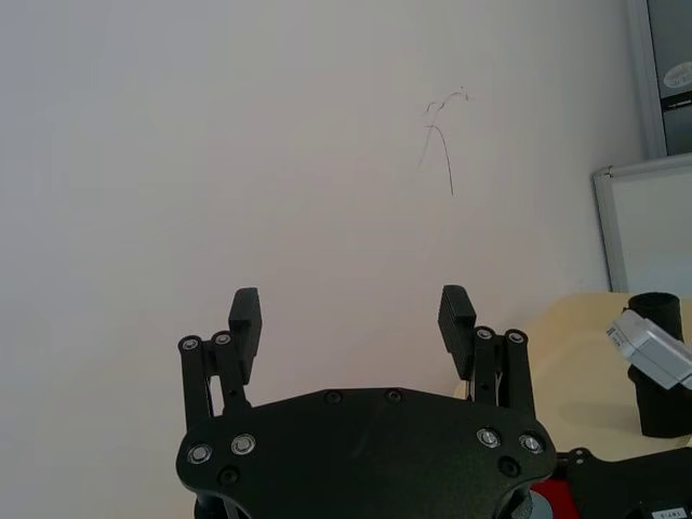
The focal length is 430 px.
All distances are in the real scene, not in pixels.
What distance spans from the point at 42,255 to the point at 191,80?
194 mm

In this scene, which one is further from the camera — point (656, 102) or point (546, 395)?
point (656, 102)

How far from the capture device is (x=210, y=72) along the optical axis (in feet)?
1.286

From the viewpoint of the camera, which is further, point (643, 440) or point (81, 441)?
point (643, 440)

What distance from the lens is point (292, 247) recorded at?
463mm

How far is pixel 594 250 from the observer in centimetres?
91.9

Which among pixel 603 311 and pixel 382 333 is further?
pixel 603 311

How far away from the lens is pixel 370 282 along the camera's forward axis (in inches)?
21.44

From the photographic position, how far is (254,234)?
43.3 centimetres

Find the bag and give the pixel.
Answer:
(661, 368)

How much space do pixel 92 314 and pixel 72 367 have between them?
4.5cm

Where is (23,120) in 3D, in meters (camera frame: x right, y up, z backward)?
(-0.237, 0.104, -0.310)

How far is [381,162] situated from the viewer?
0.534 meters

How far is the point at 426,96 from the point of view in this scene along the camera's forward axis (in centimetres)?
57.7

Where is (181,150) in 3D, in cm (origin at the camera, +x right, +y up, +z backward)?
(-14.7, 10.0, -38.2)

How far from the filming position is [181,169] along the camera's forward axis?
383 millimetres

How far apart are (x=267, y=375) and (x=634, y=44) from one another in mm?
1168

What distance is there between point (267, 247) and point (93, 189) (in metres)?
0.166
